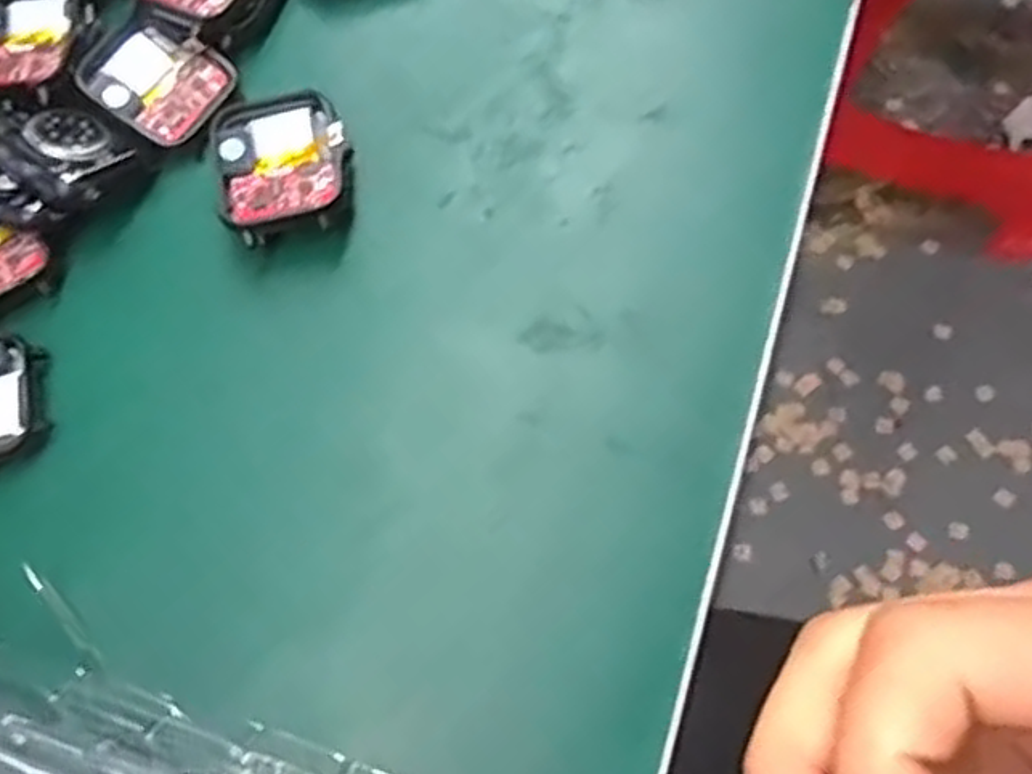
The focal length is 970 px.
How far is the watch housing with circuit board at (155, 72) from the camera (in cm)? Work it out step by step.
Edges: (100, 39), (210, 123)
Real size ≈ 4.3 cm
Size in pixels = √((210 - 100)² + (123 - 39)²) = 138 px
Depth = focal length × real size / size in pixels = 970 × 4.3 / 138 = 30.2 cm
